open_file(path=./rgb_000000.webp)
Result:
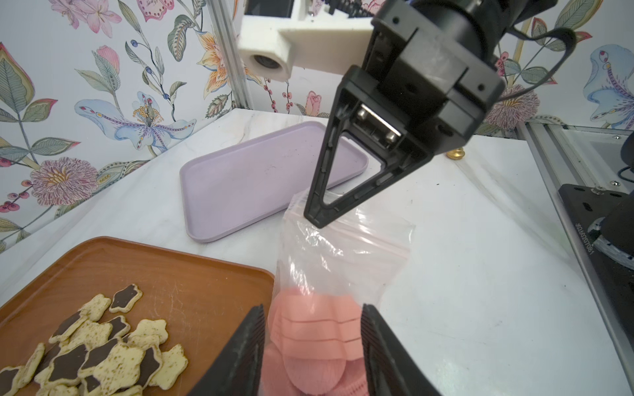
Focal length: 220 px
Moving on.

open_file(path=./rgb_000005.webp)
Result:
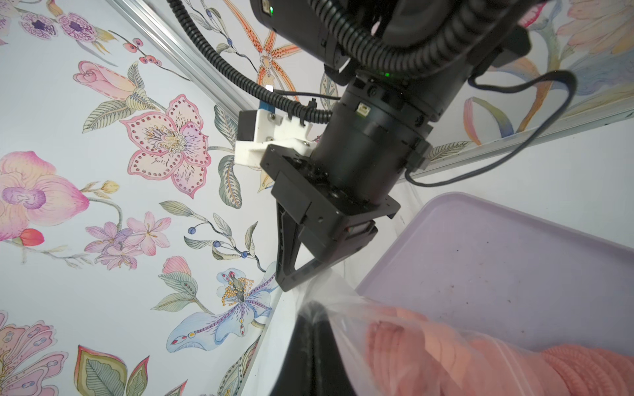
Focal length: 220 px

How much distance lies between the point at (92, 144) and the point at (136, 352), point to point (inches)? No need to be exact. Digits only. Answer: 11
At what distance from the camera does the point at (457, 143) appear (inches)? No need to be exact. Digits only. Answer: 14
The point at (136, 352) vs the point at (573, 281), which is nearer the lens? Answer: point at (573, 281)
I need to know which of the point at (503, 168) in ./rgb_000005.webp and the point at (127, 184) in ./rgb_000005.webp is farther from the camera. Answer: point at (127, 184) in ./rgb_000005.webp
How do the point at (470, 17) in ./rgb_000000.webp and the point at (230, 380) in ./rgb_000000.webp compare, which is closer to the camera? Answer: point at (230, 380) in ./rgb_000000.webp
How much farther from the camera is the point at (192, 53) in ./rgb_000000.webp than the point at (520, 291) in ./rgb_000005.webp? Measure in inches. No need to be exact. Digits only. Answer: 15
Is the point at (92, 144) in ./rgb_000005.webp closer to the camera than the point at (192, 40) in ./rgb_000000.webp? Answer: Yes.
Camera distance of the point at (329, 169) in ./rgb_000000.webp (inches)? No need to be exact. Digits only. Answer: 5
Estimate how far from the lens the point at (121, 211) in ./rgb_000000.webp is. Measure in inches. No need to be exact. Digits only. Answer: 14
